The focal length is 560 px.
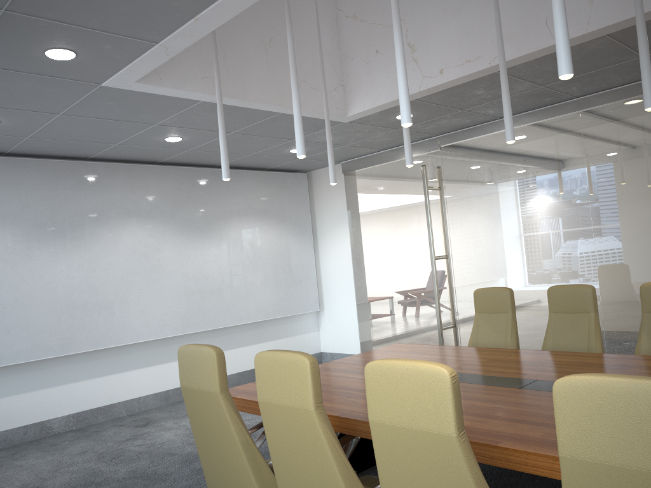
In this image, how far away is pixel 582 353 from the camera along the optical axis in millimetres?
4553

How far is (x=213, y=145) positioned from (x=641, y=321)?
5.31m

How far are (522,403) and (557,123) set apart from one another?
4.75 meters

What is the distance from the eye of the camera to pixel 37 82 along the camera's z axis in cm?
458

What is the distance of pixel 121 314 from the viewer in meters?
7.57

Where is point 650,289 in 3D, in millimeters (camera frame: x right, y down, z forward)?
(2716, 380, 4718)

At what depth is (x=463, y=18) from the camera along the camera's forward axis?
17.8 ft

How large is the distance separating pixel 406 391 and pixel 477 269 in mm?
5941

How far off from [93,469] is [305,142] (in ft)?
15.5

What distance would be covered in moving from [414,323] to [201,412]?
5721 mm

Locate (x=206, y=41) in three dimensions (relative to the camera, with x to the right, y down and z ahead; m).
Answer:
(-1.12, -1.91, 5.31)

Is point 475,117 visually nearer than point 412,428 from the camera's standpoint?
No

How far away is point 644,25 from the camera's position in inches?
147

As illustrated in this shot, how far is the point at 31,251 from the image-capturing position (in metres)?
6.86

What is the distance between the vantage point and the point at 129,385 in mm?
7769

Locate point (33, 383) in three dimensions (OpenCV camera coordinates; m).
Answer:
(-3.59, 1.72, 6.94)

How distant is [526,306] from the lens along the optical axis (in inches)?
291

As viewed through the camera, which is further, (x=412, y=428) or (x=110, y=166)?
(x=110, y=166)

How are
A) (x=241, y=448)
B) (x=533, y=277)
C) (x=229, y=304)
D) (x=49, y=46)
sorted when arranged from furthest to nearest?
(x=229, y=304) → (x=533, y=277) → (x=49, y=46) → (x=241, y=448)

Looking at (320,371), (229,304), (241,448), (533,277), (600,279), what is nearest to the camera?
(241,448)

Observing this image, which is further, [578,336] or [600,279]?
[600,279]

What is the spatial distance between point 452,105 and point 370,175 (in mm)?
2813

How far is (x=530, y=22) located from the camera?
495 cm
